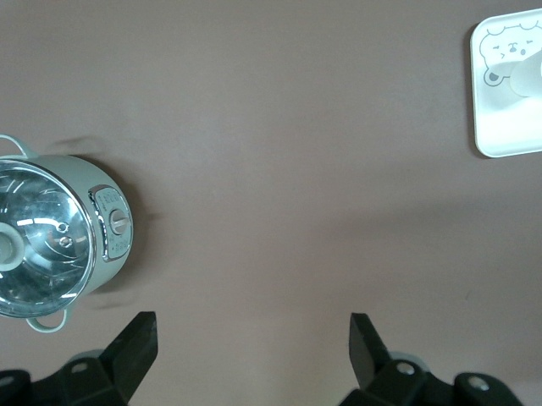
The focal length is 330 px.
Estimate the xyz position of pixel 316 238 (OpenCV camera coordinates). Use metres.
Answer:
(0.077, 0.057, 0.591)

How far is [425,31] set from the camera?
53.0 cm

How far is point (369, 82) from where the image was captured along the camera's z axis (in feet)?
1.793

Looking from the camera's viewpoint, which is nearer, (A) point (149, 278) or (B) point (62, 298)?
(B) point (62, 298)

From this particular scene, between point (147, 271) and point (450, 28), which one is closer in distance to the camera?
point (450, 28)

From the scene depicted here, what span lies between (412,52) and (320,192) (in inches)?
10.87

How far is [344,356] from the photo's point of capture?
62.4 cm

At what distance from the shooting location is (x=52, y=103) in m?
0.575

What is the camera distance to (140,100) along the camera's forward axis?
56.8 centimetres

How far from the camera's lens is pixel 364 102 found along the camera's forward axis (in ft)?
1.810

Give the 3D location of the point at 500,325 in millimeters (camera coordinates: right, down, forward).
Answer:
(417, 219, 600)

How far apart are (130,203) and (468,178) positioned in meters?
0.600

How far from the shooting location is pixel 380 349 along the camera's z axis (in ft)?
0.388

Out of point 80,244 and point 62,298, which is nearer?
point 62,298

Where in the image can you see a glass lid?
(51, 242)

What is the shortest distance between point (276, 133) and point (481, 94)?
34.5 cm

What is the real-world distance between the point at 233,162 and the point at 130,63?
24.4 cm

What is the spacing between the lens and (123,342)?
123 mm
